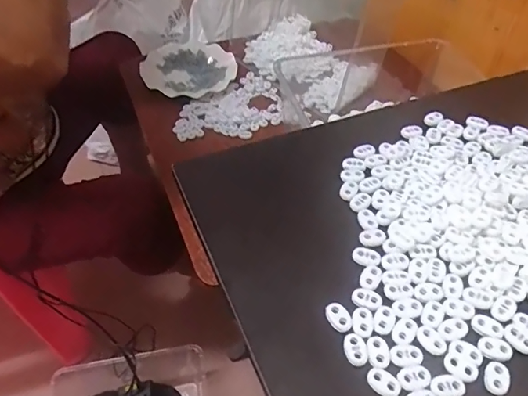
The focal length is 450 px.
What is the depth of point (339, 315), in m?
0.33
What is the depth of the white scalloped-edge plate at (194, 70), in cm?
89.8
